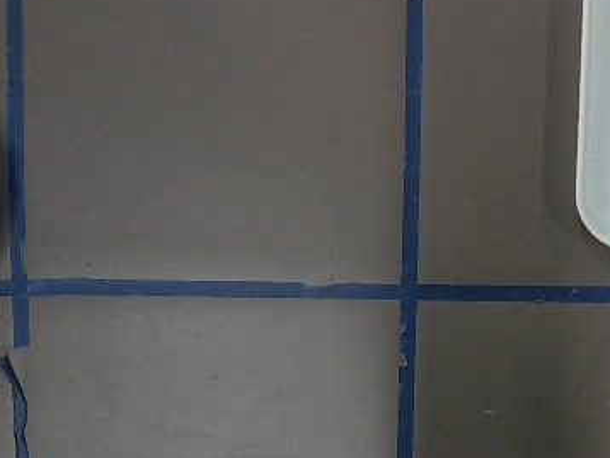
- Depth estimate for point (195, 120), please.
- 491 mm
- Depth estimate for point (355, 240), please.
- 482 mm
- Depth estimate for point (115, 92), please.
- 495 mm
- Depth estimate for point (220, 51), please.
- 490 mm
